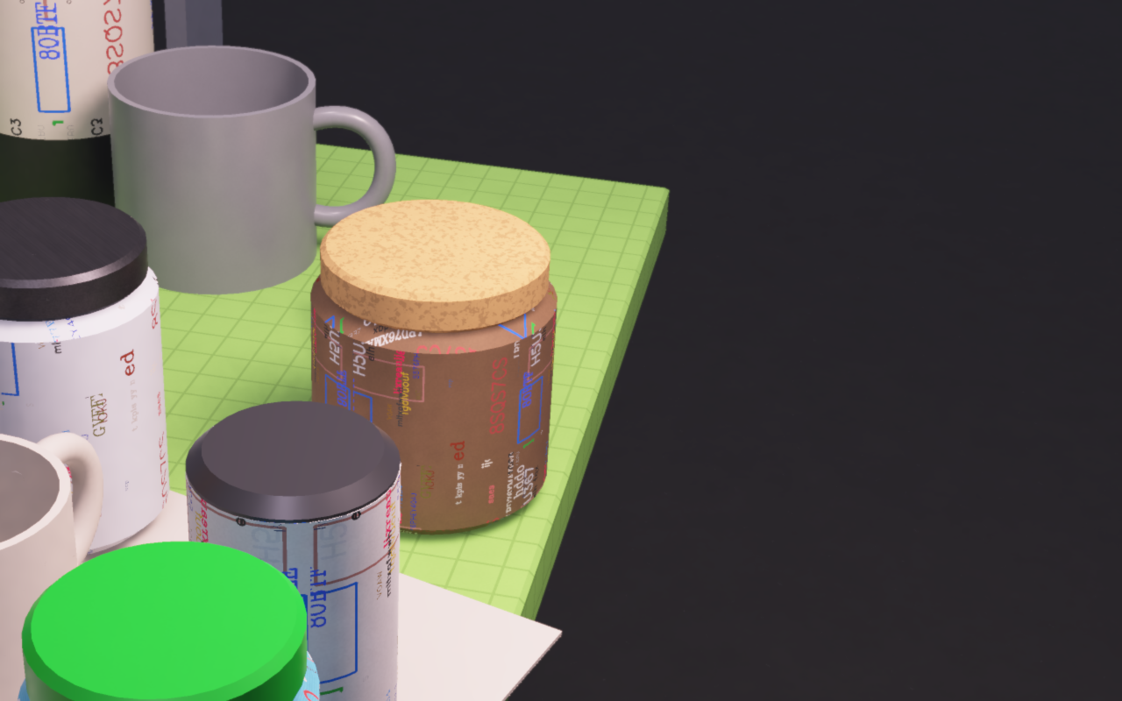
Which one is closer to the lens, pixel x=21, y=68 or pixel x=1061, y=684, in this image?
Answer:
pixel x=21, y=68
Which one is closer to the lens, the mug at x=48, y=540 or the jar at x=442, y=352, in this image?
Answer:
the mug
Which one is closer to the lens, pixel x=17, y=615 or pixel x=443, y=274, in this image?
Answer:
pixel x=17, y=615
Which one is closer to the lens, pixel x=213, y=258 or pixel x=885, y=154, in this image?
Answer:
pixel x=213, y=258
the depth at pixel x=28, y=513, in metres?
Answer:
~0.567 metres
